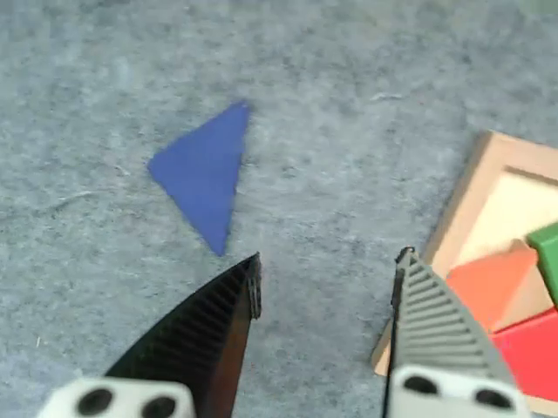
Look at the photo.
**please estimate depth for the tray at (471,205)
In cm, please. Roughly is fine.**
15 centimetres.

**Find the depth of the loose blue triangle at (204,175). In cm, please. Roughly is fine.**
15 centimetres.

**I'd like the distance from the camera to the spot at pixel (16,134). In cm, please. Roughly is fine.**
15 centimetres.

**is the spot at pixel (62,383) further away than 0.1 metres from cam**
Yes.

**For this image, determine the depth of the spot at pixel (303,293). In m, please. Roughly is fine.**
0.18 metres.

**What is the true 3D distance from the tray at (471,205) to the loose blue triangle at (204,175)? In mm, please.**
102 millimetres.

